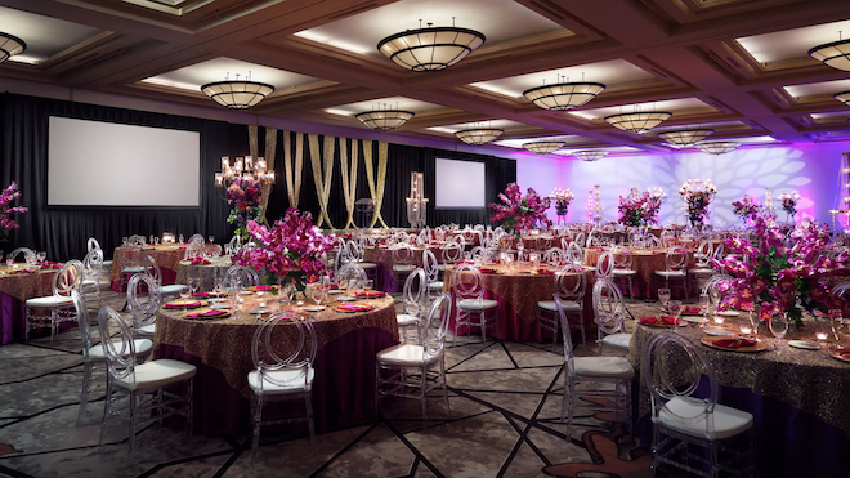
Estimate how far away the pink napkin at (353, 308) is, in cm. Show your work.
Edge pixels: (336, 307), (374, 307)
Real span: about 27.2 cm
Span in pixels = 374 - 336 = 38 px
Focal length: about 570 px
Distance = focal length * real span / span in pixels = 570 * 27.2 / 38 = 408.0 cm
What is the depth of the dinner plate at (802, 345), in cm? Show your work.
Edge pixels: (787, 342), (820, 347)
Real span: about 17.4 cm
Span in pixels = sqrt((820 - 787)^2 + (347 - 342)^2) = 33 px
Distance = focal length * real span / span in pixels = 570 * 17.4 / 33 = 300.5 cm
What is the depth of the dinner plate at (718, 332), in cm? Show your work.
Edge pixels: (702, 331), (734, 333)
Real span: about 18.7 cm
Span in pixels = sqrt((734 - 702)^2 + (333 - 331)^2) = 32 px
Distance = focal length * real span / span in pixels = 570 * 18.7 / 32 = 333.1 cm
